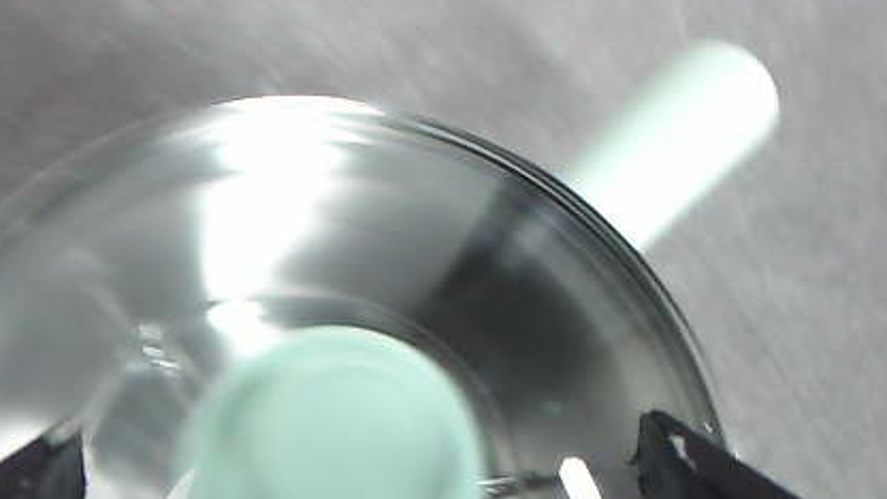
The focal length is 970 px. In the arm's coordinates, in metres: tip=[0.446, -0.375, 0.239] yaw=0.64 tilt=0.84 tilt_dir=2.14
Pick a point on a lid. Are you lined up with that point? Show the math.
Lid: at (165, 261)
Where the gripper would land if lowered straight down: (362, 474)
Error right in the picture ≈ -0.035 m
Error up in the picture ≈ 0.048 m
Picture right, in the arm's axes = (cos(yaw), sin(yaw)) = (cos(0.64), sin(0.64)) = (0.802, 0.597)
Picture up, in the arm's axes = (-sin(yaw), cos(yaw)) = (-0.597, 0.802)
Move = error right × picture right + error up × picture up = -0.035 × (0.802, 0.597) + 0.048 × (-0.597, 0.802) = (-0.057, 0.018) m
Target = tip + move = (0.446, -0.375) + (-0.057, 0.018) = (0.389, -0.357) m
Length of the move = √((-0.057)² + 0.018²) = 0.060 m
Lined up (within 0.02 m)? 0.060 ≥ 0.02, so no
